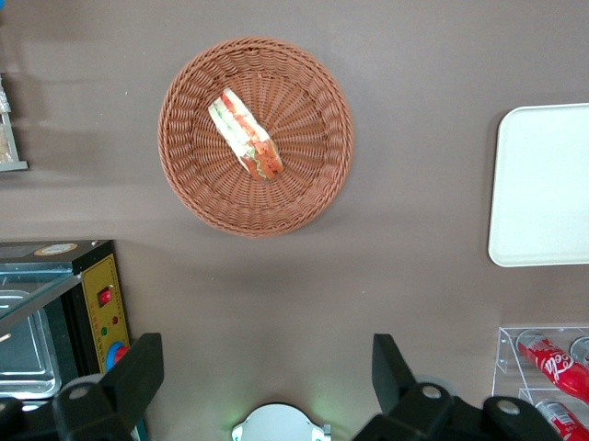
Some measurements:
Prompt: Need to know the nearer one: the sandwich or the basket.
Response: The sandwich, by the look of it.

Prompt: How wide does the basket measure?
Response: Around 29.1 cm, I'd say.

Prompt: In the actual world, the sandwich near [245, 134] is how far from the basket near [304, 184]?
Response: Just about 14.8 cm.

